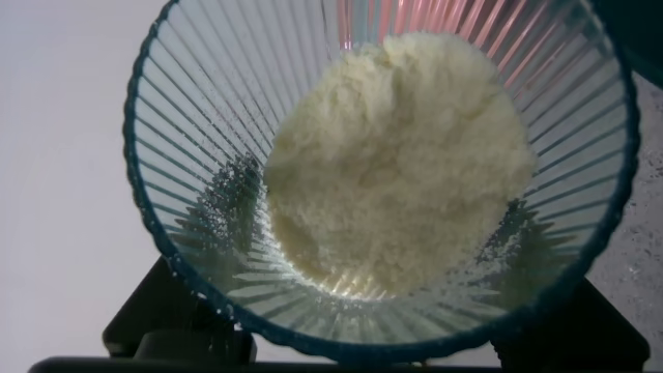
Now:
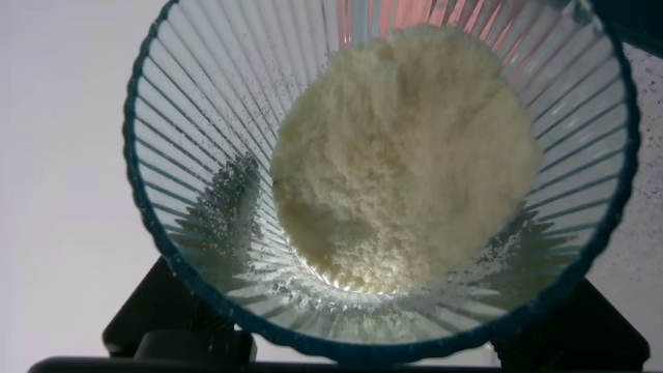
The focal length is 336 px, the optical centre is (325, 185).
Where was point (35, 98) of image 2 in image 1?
out of view
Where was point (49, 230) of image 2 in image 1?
out of view
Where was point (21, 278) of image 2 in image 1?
out of view
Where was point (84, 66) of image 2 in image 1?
out of view
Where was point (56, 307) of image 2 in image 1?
out of view
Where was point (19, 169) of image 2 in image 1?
out of view
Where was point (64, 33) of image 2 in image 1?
out of view
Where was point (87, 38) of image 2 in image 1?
out of view
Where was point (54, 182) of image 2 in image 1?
out of view
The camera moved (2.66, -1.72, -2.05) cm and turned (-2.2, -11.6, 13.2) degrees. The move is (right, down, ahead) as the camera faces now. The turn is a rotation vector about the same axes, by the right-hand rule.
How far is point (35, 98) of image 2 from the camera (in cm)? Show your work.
Match in image 1: out of view, so can't triangulate
Depth by eye ≈ 31.7 cm
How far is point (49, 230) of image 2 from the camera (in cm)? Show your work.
Match in image 1: out of view, so can't triangulate
Depth by eye ≈ 37.6 cm
